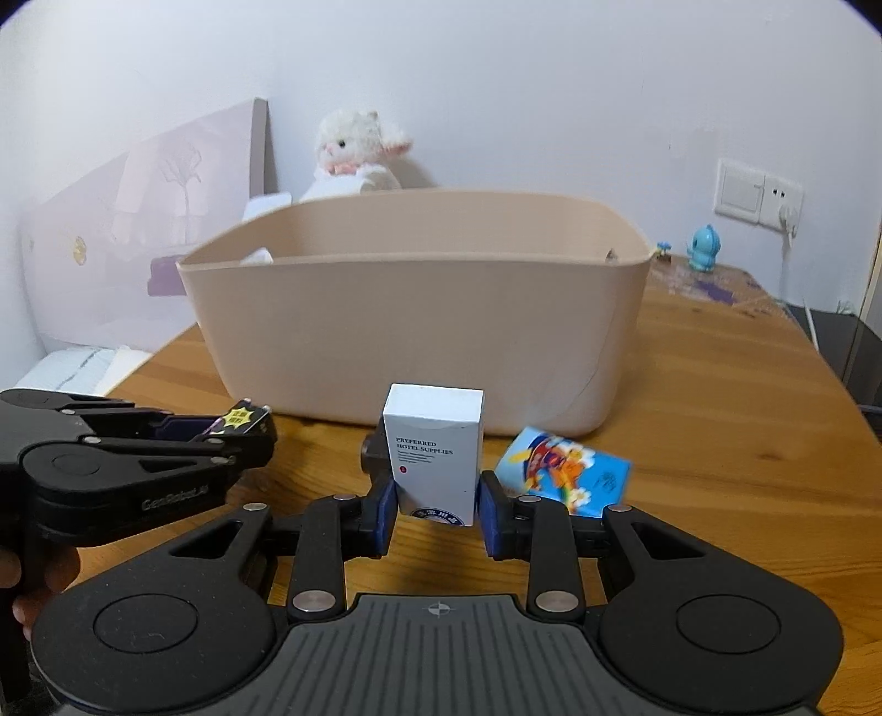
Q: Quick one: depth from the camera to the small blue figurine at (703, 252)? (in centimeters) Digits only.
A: 50.4
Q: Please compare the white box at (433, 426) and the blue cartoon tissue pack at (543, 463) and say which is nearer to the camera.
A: white box
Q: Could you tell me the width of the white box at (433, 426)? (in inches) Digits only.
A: 1.1
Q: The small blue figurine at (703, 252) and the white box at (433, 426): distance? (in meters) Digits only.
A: 0.599
